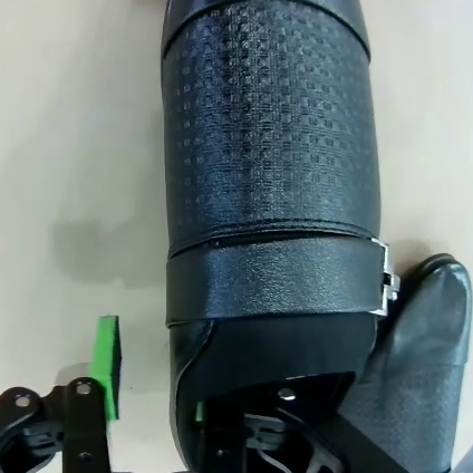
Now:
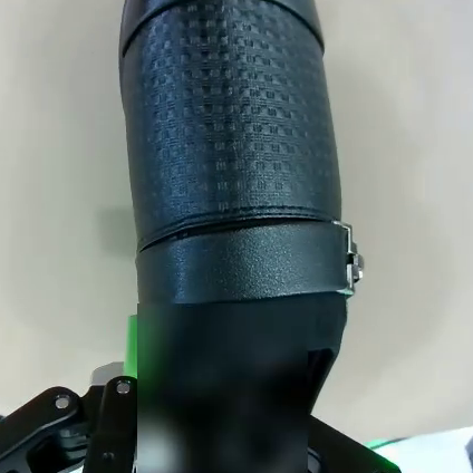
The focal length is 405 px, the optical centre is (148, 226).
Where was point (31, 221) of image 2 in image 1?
out of view
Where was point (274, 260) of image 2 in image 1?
moved
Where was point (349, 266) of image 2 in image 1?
on the gripper
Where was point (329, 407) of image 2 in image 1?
out of view
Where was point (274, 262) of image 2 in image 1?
moved
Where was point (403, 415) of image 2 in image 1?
out of view
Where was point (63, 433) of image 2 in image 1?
on the gripper
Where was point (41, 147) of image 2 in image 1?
out of view
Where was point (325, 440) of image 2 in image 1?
on the gripper
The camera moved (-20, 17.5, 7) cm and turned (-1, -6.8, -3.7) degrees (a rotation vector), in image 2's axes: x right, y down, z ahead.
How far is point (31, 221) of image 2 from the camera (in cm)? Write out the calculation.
Same point in image 1: out of view, so can't triangulate
Estimated depth ≈ 23.6 cm
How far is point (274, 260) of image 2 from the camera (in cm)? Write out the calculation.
Same point in image 1: it moved, so can't triangulate
Estimated depth ≈ 10.2 cm
